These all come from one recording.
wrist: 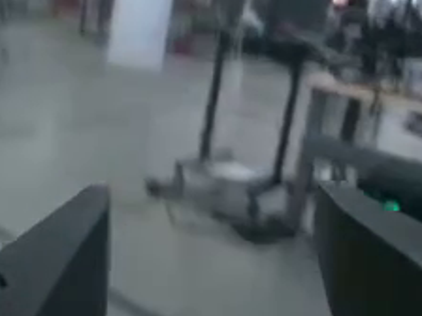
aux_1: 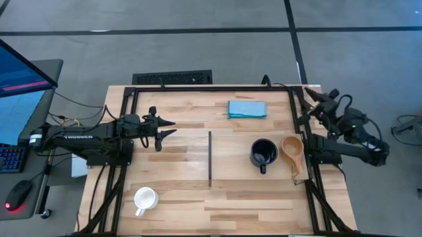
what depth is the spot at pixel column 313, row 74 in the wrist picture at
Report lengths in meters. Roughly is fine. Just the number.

3.1

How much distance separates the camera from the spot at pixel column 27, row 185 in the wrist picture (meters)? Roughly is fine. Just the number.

3.1

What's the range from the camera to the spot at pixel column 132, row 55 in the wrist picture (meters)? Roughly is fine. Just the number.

5.7

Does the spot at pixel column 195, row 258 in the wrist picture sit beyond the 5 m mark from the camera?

no

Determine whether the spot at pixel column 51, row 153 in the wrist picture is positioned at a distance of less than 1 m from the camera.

no

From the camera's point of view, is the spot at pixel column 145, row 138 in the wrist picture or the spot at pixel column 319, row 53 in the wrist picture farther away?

spot at pixel column 145, row 138 in the wrist picture

